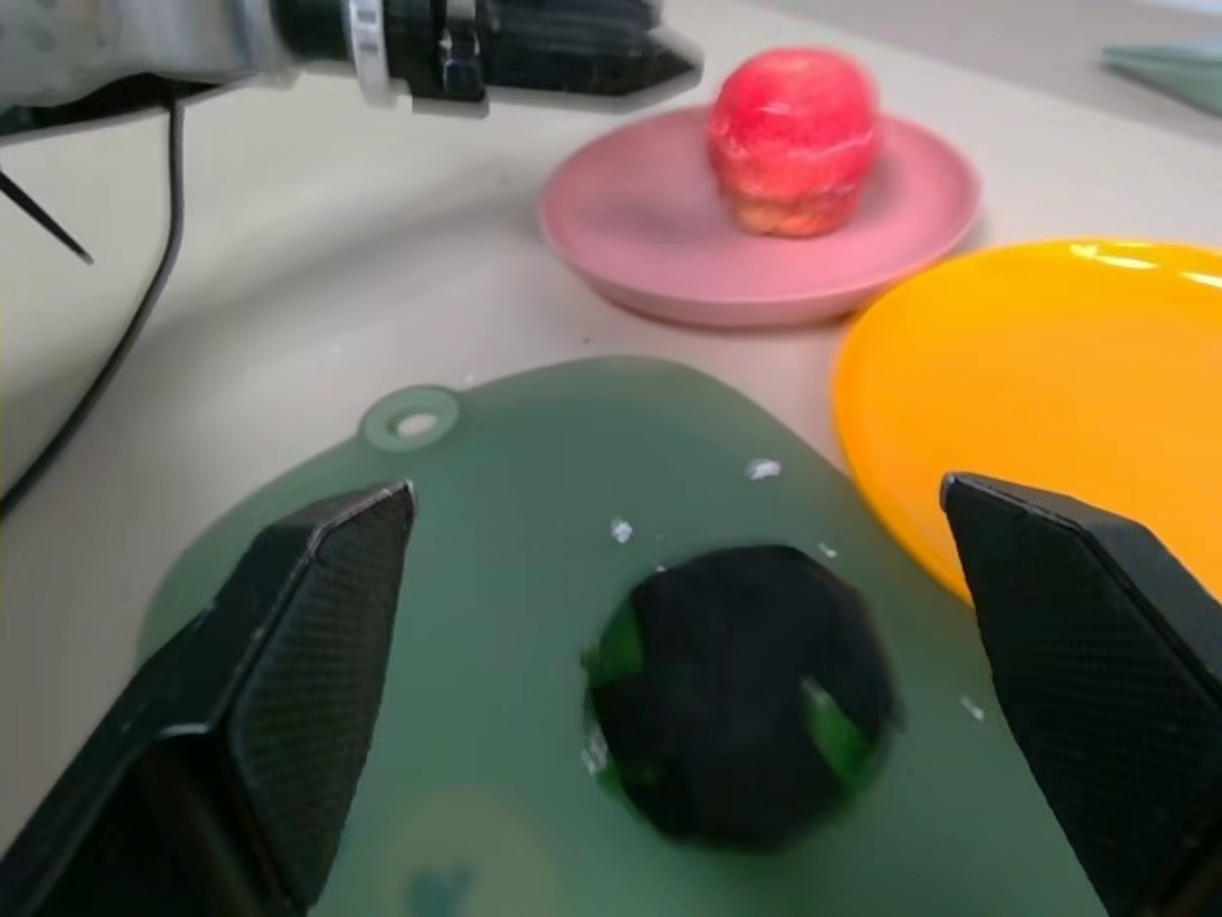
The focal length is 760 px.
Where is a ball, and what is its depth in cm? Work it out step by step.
Pixel: (747, 700)
Edges: (679, 561), (794, 841)
Span in pixels = sqrt((794 - 679)^2 + (841 - 561)^2) = 303 px
Real span ≈ 6.0 cm
Distance from the camera = focal length * real span / span in pixels = 760 * 6.0 / 303 = 15.0 cm
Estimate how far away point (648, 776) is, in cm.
14.4
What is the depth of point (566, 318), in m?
0.321
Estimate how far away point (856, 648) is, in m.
0.149
